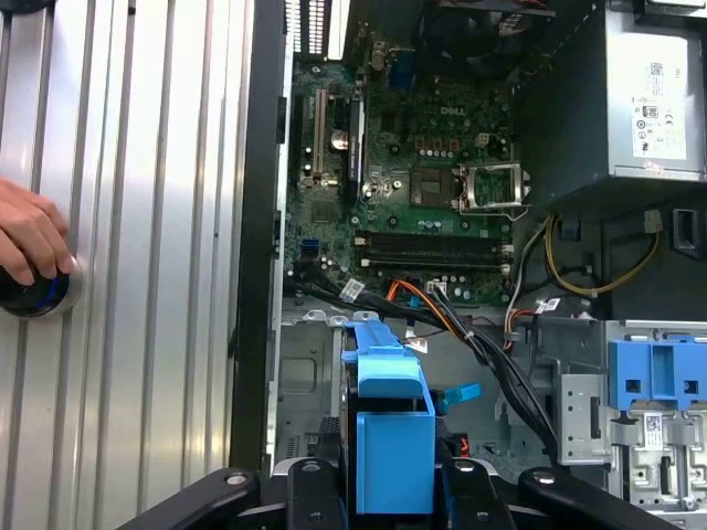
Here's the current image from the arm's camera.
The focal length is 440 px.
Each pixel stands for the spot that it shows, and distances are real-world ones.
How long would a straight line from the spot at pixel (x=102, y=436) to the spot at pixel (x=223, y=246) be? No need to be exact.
roughly 9 in
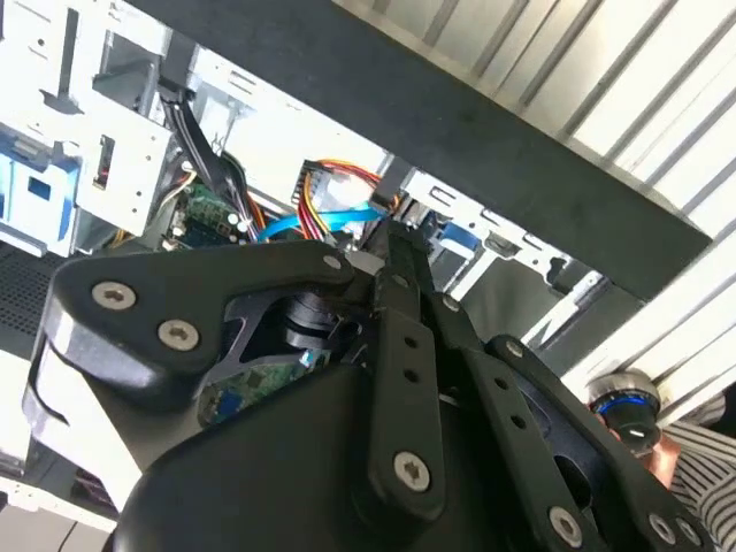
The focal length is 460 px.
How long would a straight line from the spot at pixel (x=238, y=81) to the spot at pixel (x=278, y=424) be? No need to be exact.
roughly 6 in
